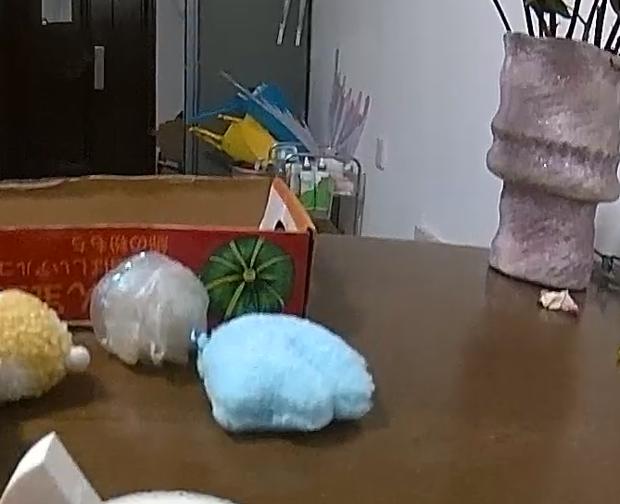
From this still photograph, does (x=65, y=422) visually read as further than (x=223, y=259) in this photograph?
No

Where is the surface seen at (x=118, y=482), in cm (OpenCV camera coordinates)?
(-7.8, 9.3, 26.2)

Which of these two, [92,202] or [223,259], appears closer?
[223,259]

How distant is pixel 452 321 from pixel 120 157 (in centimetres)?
456.0

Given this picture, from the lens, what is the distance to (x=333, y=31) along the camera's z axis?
264.9 cm

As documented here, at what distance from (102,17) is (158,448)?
4734mm

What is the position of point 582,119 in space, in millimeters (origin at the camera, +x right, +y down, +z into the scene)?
(252, -134, 599)

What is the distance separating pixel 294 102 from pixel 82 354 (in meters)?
2.903

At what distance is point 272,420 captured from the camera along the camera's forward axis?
0.306 m

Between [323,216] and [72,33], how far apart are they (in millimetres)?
3217

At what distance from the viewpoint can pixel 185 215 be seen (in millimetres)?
626

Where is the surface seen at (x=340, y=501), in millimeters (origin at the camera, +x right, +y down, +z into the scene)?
(14, 100, 268)

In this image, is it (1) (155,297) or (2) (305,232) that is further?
(2) (305,232)

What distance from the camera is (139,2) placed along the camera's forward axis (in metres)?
4.523

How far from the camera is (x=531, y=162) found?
62.3 centimetres

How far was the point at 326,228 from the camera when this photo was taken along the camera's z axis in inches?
87.04

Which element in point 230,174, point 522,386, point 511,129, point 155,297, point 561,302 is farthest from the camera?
point 230,174

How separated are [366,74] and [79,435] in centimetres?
202.0

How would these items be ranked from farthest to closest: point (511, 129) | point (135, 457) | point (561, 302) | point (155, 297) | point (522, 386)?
point (511, 129) > point (561, 302) > point (522, 386) > point (155, 297) > point (135, 457)

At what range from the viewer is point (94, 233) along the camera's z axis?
1.309 feet

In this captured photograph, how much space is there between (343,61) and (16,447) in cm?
235.4

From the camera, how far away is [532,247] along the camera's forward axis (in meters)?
0.647

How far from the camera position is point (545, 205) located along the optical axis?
636 mm
